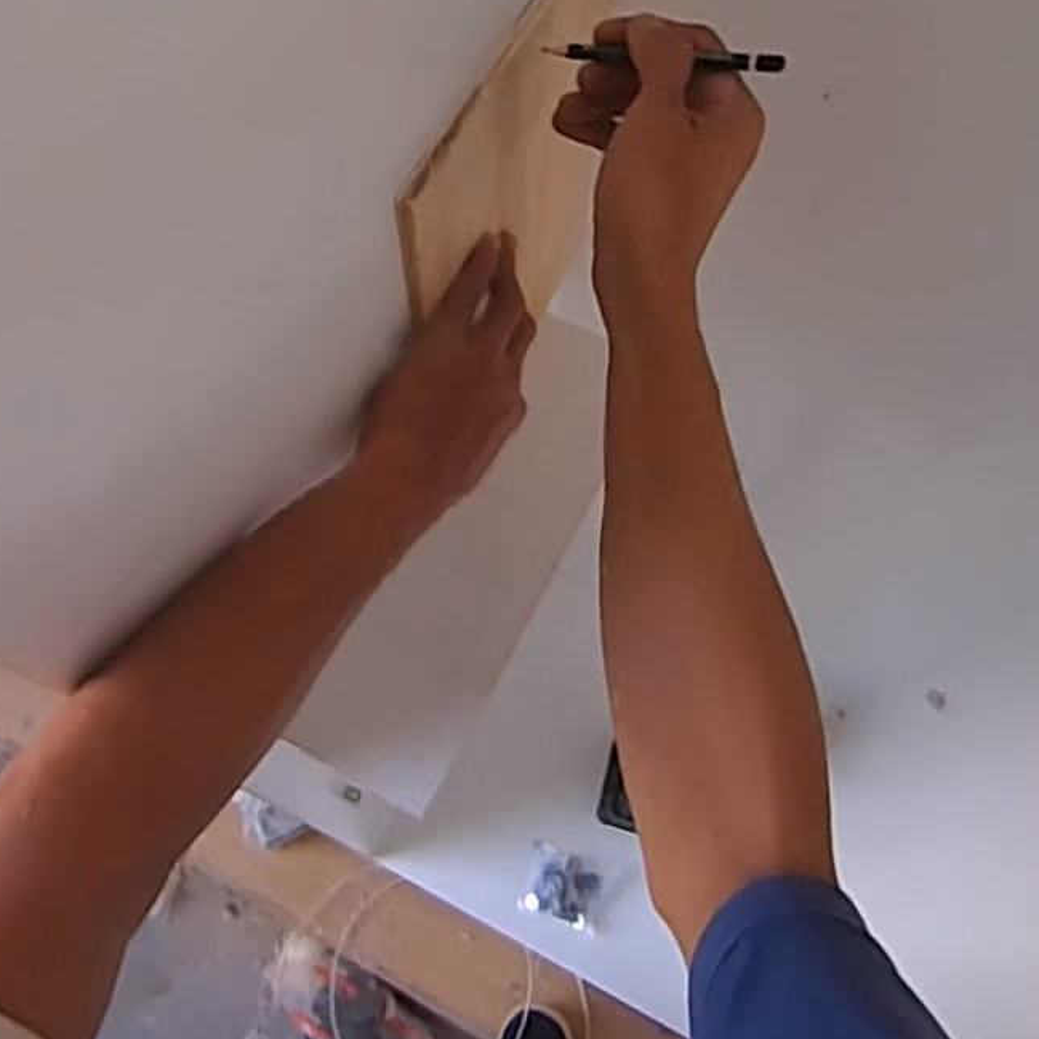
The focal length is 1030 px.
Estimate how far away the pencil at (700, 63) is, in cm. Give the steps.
Opposite edges: (541, 51), (786, 66)
Real size parallel to the image plane ≈ 10.8 cm
Size in the image = √((786 − 541)² + (66 − 51)²) = 245 px
Distance from the camera = focal length × real size / size in the image = 1030 × 10.8 / 245 = 45.4 cm
